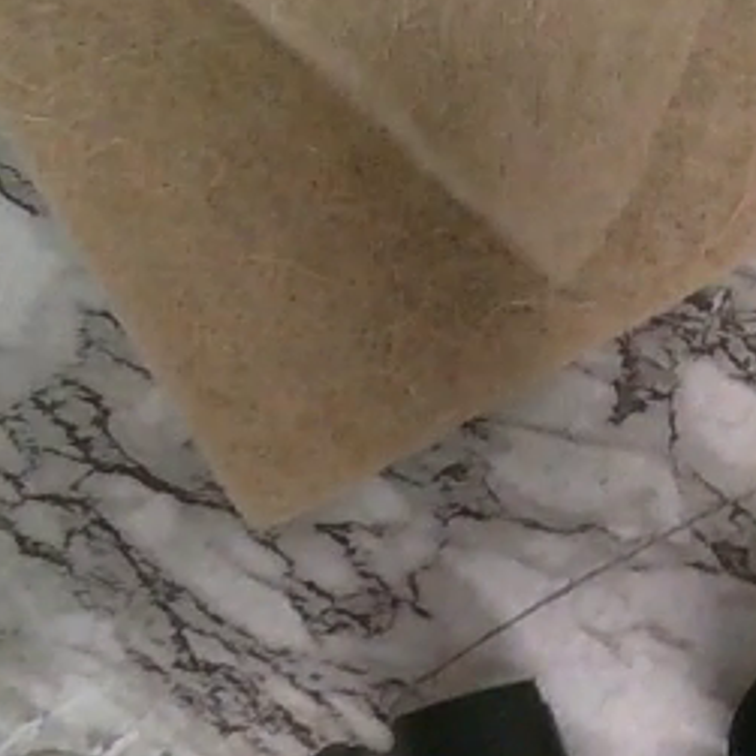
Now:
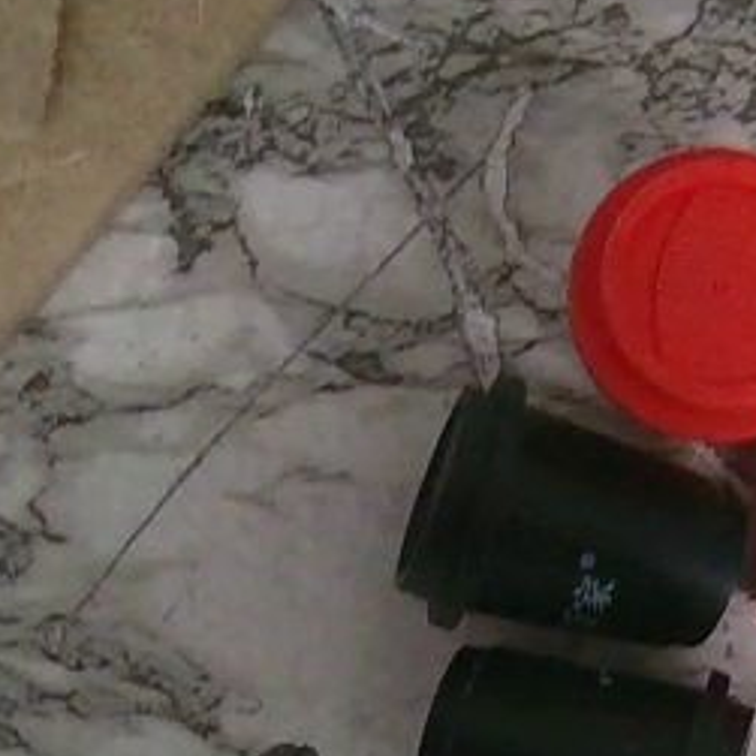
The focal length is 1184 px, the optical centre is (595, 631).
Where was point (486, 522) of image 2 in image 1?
out of view
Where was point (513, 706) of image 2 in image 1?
out of view
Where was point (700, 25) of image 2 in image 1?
out of view
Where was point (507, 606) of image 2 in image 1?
out of view
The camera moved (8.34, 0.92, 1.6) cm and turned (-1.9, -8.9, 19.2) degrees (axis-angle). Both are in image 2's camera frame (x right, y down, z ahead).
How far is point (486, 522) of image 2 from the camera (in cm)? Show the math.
In image 1: out of view, so can't triangulate
Depth by eye: about 15.2 cm
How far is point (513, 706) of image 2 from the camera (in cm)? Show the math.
In image 1: out of view, so can't triangulate
Depth by eye: about 15.8 cm
